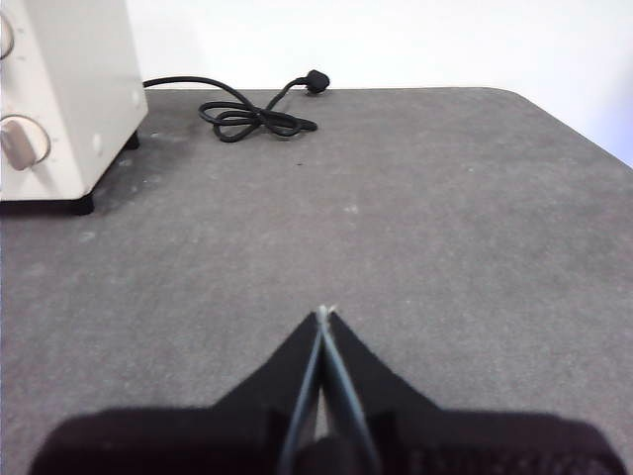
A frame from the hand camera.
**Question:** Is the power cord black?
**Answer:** Yes, it's black.

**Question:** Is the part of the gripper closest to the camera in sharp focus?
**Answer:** No, the nearest part of the gripper looks blurry.

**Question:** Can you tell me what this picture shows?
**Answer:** A dark gripper points out over a mostly bare grey surface, with a cream-coloured appliance with knobs at the left and a black power cord lying near the back.

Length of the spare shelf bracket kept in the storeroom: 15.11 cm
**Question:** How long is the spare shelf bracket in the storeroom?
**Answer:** 15.11 cm

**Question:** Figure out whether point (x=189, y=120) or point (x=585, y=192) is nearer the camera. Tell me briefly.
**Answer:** It looks like point (x=585, y=192) is nearer.

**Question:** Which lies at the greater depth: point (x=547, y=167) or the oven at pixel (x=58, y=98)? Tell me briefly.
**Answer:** Point (x=547, y=167).

